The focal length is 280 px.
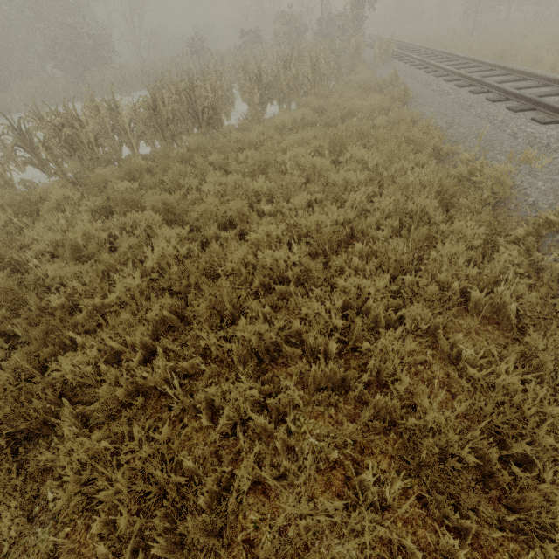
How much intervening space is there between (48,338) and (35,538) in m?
1.94

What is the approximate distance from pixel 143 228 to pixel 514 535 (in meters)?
6.20

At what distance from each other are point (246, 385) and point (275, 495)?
912 millimetres

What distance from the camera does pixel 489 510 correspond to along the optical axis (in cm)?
215

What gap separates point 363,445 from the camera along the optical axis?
2561 millimetres

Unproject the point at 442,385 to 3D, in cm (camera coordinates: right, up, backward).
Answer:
(167, -109, -287)

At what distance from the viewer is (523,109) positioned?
21.8ft

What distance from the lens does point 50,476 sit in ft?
8.70

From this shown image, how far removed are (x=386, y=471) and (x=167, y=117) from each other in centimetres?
1026

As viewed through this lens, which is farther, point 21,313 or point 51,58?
point 51,58

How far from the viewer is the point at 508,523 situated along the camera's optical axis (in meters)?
2.01

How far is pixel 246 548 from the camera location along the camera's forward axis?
214 cm

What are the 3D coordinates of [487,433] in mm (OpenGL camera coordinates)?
(1879, -1391, -2521)

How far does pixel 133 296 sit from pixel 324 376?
3.05 meters

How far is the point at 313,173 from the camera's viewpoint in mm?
6203

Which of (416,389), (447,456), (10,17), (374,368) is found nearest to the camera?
(447,456)

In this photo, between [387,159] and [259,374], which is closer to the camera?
[259,374]

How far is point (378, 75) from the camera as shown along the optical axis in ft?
43.1

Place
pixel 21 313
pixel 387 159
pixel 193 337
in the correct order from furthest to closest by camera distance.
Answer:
pixel 387 159 → pixel 21 313 → pixel 193 337

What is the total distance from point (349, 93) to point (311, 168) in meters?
6.91

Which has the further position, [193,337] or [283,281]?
[283,281]

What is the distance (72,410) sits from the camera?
9.30 ft
